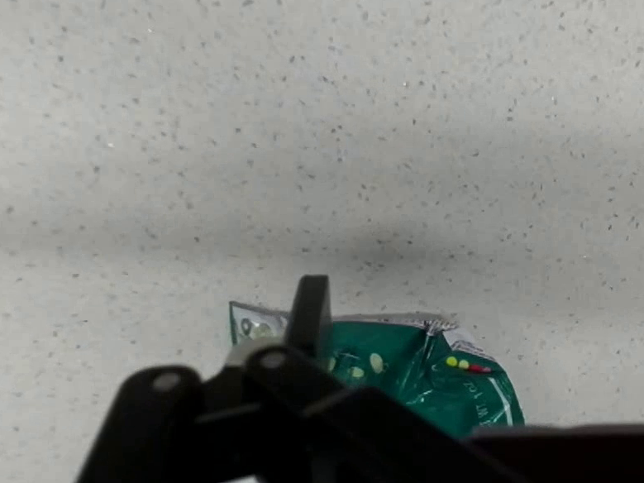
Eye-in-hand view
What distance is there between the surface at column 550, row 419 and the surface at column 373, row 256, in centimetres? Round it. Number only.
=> 17
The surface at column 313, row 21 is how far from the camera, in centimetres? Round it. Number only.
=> 26
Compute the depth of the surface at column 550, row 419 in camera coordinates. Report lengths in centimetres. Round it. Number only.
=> 36
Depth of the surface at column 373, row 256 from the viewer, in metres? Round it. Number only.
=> 0.31
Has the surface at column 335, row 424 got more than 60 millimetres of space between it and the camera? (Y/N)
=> Y
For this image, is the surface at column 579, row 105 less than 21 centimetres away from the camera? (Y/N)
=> N
